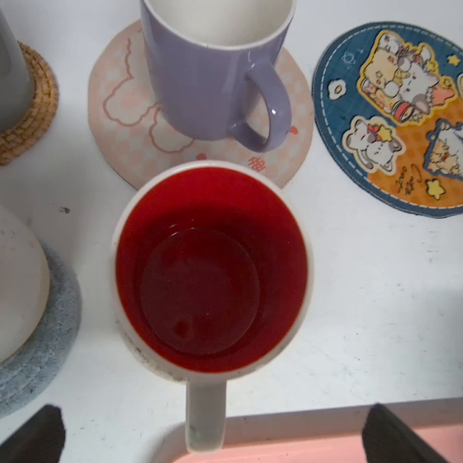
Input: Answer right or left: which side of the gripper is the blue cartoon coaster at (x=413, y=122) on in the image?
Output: Right
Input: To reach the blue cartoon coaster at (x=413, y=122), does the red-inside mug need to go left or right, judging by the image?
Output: Right
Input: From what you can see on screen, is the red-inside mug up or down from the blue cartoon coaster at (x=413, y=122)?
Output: Down
